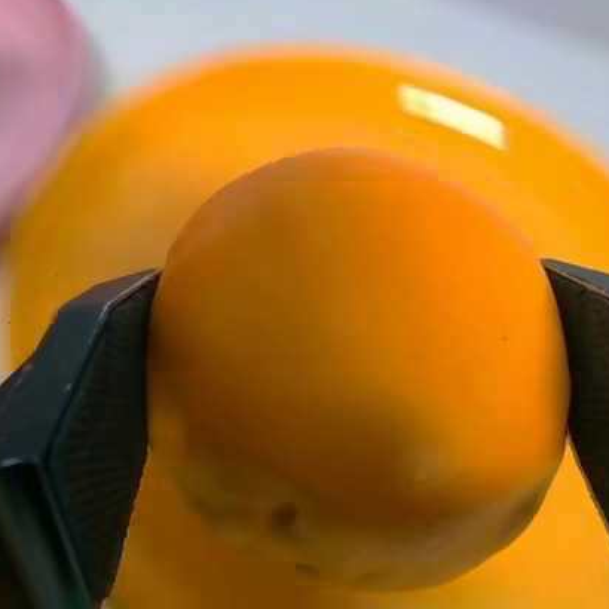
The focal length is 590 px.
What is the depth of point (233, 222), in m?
0.085
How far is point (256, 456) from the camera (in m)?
0.071
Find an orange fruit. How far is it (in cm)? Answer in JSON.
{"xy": [360, 382], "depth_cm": 7.0}
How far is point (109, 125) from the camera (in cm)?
17.0
